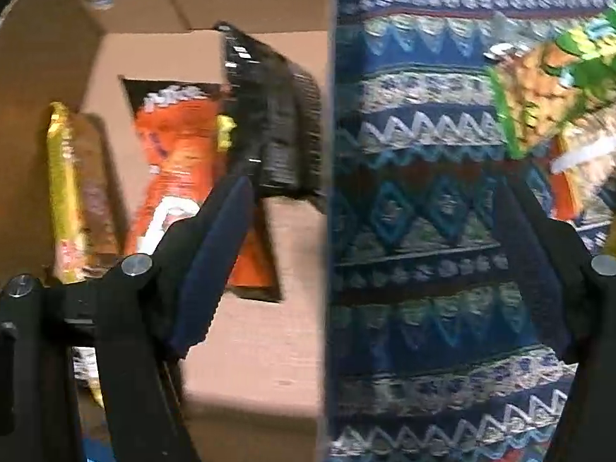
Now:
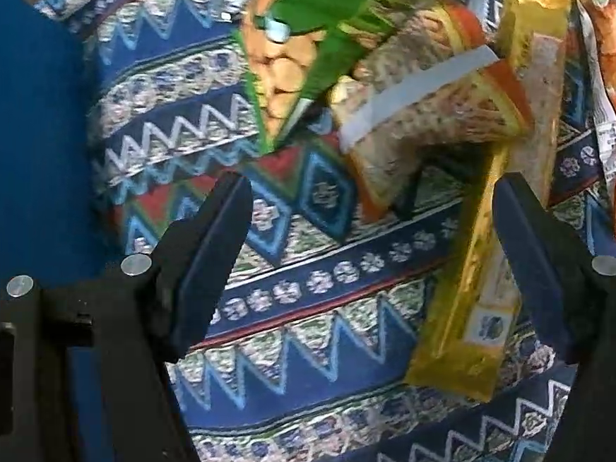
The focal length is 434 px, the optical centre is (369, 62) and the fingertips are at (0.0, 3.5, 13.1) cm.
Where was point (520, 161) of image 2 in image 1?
out of view
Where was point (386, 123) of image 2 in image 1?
[608, 155]
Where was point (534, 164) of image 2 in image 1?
out of view
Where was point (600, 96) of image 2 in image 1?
out of view
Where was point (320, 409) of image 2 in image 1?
[503, 355]
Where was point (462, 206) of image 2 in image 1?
[611, 226]
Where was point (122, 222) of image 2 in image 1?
[374, 184]
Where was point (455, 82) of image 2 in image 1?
out of view
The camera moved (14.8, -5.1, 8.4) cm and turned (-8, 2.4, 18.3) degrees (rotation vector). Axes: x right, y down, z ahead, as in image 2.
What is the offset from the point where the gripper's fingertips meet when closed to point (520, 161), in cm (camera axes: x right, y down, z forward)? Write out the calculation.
Same point in image 1: out of view, so can't triangulate
Depth ≈ 18.5 cm
Right of the camera ≈ 6.9 cm
Down from the camera ≈ 4.5 cm
Offset = (right, down, depth) - fingertips = (6.9, 4.5, 18.5) - (0.0, 3.5, 13.1) = (6.9, 1.0, 5.4) cm
If I closed now, would that point be between the fingertips? no
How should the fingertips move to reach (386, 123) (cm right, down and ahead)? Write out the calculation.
Same point in image 1: (608, 155)
Lens distortion: too large to triangulate
Depth ≈ 17.9 cm
Right of the camera = (x - centre x) × depth / focal length = (386 - 369) × 17.9 / 434 = 0.7 cm
Down from the camera = (y - centre y) × depth / focal length = (123 - 62) × 17.9 / 434 = 2.5 cm
Offset = (right, down, depth) - fingertips = (0.7, 2.5, 17.9) - (0.0, 3.5, 13.1) = (0.7, -1.0, 4.8) cm
If I closed now, would that point be between the fingertips? no
